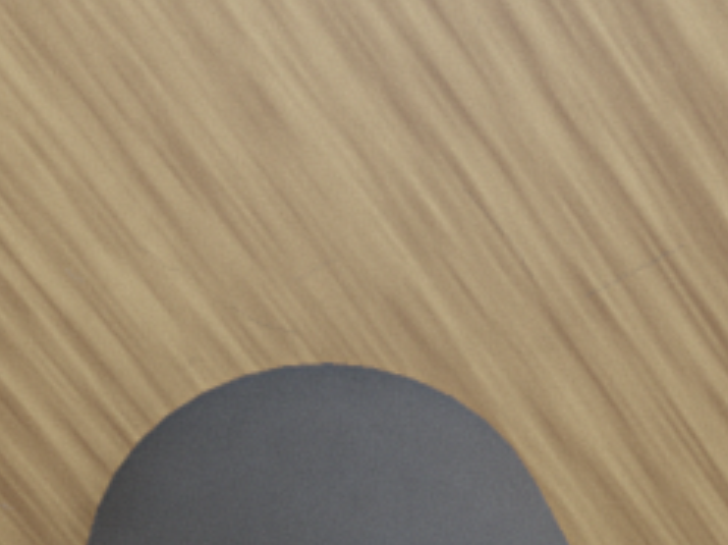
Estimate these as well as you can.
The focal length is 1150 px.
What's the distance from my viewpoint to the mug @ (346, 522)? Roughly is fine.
130 mm

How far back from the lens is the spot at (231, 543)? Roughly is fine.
129 mm

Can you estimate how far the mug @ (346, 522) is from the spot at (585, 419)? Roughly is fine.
69 mm

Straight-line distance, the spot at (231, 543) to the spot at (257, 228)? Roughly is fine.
60 mm

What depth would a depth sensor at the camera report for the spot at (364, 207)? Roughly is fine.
176 mm

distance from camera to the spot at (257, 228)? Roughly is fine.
175 mm

